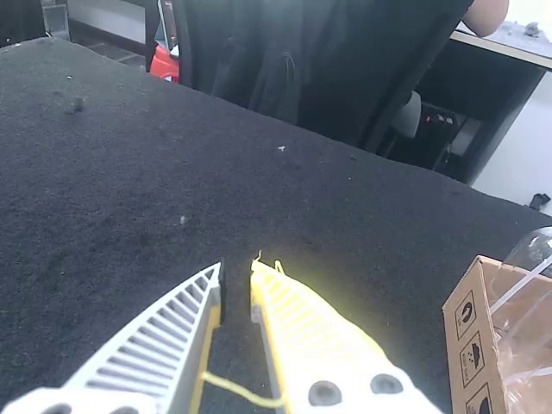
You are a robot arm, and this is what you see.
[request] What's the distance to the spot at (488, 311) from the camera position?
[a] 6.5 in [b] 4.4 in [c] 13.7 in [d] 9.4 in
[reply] [d] 9.4 in
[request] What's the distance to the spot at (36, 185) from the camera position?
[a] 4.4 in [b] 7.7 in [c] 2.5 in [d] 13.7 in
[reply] [d] 13.7 in
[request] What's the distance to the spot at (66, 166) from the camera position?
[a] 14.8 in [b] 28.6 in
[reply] [a] 14.8 in
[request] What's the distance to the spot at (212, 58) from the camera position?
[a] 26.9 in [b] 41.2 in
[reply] [a] 26.9 in
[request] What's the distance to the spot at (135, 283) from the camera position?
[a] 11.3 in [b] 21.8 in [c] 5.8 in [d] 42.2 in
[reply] [a] 11.3 in
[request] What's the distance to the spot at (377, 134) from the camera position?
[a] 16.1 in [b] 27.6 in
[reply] [b] 27.6 in
